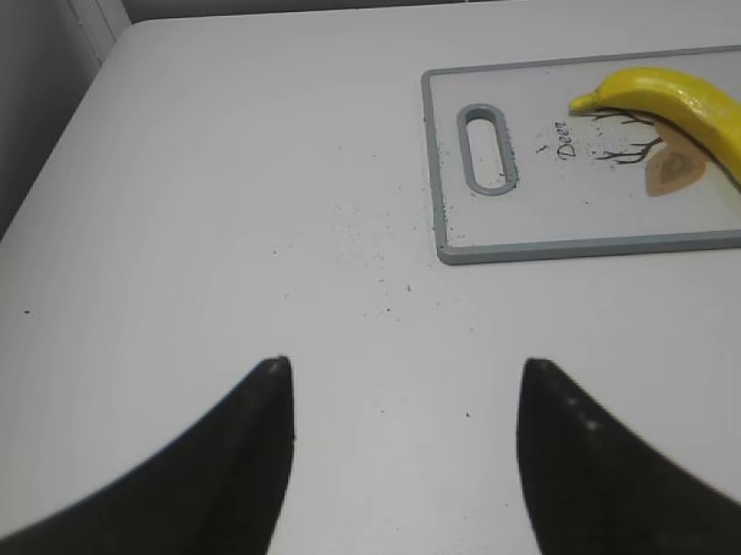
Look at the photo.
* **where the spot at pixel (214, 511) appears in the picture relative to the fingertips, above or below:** below
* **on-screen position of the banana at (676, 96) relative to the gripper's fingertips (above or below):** above
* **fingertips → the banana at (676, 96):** 440 mm
